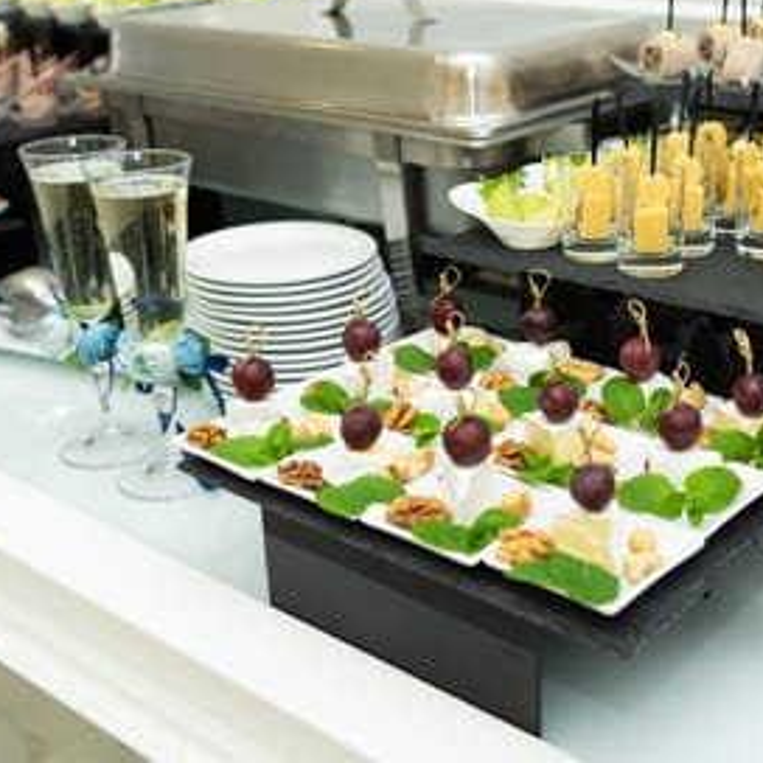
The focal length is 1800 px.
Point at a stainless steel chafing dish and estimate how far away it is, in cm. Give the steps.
Location: (363, 99)
Edge pixels: (105, 99), (610, 82)
Span in the image = sqrt((610 - 105)**2 + (99 - 82)**2) = 505 px
Physical span ~ 40.3 cm
Distance from the camera = focal length * physical span / span in the image = 1800 * 40.3 / 505 = 143.6 cm
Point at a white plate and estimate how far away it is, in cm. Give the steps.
Location: (279, 253)
Edge pixels: (186, 259), (377, 248)
Span in the image = sqrt((377 - 186)**2 + (259 - 248)**2) = 191 px
Physical span ~ 14.8 cm
Distance from the camera = focal length * physical span / span in the image = 1800 * 14.8 / 191 = 139.5 cm
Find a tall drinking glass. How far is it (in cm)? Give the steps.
Location: (155, 287)
Edge pixels: (138, 150), (164, 497)
Span in the image = sqrt((164 - 138)**2 + (497 - 150)**2) = 348 px
Physical span ~ 23.7 cm
Distance from the camera = focal length * physical span / span in the image = 1800 * 23.7 / 348 = 122.6 cm
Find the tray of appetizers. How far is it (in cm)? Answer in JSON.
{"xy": [511, 455], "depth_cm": 106.1}
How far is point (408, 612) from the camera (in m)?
0.995
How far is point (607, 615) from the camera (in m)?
0.930
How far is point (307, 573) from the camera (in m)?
1.041
